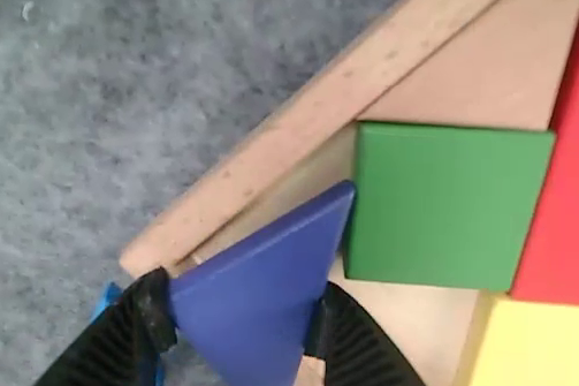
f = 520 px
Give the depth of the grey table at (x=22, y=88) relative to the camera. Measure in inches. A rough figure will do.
4 inches from the camera.

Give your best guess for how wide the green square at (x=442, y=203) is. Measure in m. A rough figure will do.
Looks like 0.04 meters.

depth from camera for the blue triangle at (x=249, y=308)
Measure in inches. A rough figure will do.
Estimated at 5 inches.

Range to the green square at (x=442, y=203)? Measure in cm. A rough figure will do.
About 11 centimeters from the camera.

